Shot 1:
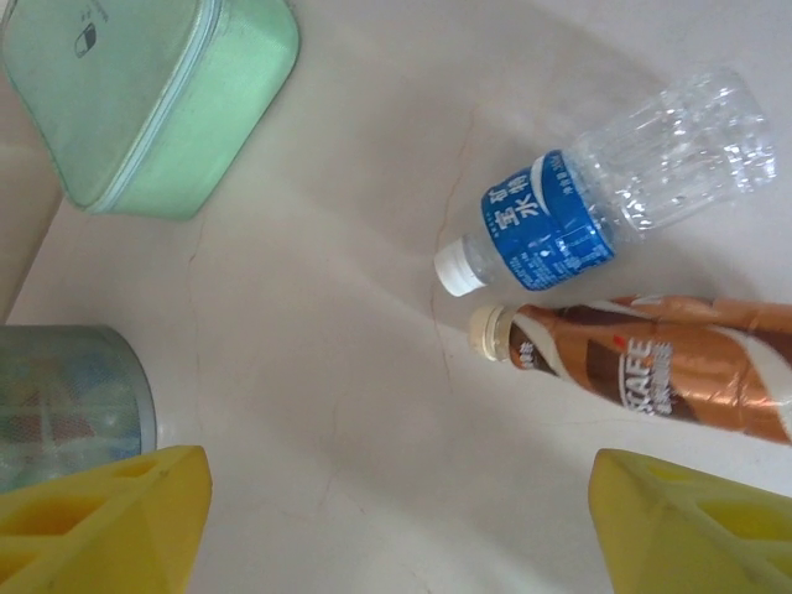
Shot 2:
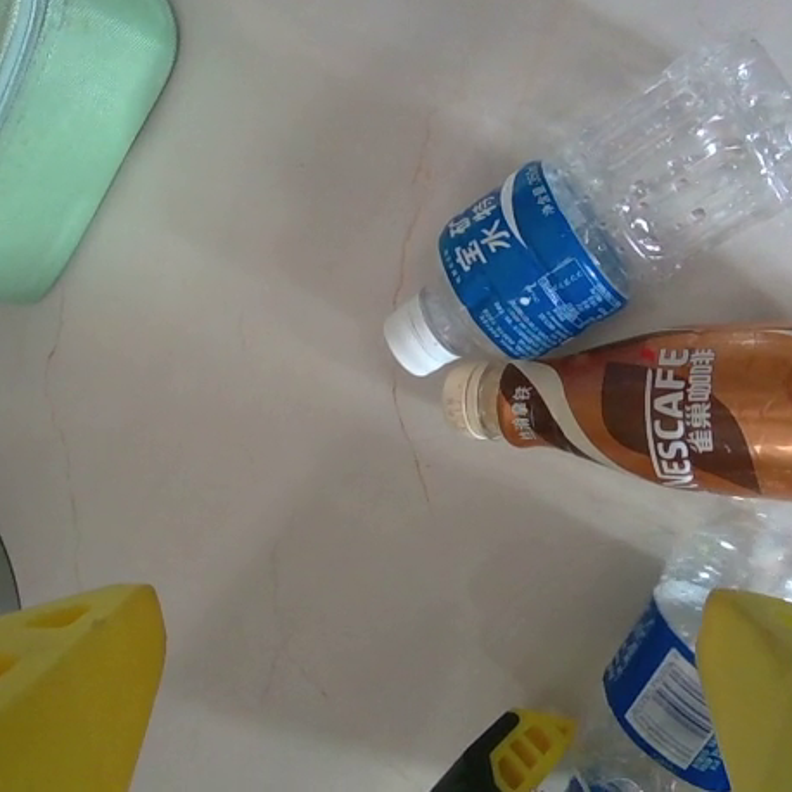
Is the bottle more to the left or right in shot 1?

right

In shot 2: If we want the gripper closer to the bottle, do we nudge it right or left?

right

